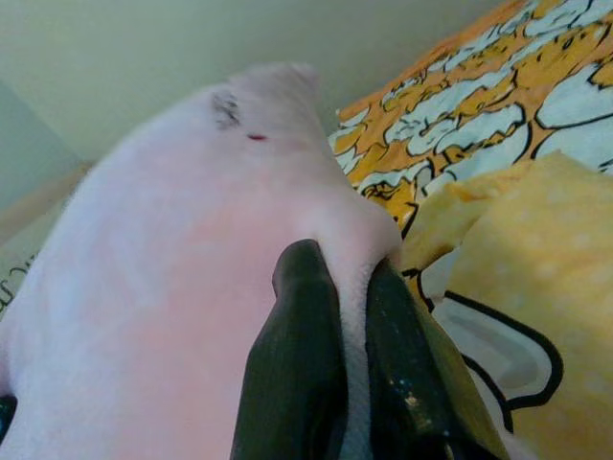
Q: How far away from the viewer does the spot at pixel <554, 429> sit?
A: approx. 0.19 metres
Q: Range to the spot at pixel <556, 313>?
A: approx. 0.22 metres
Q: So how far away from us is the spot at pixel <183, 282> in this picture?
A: approx. 0.14 metres
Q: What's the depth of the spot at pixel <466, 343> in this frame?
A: approx. 0.26 metres
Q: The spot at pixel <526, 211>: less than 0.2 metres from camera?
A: no
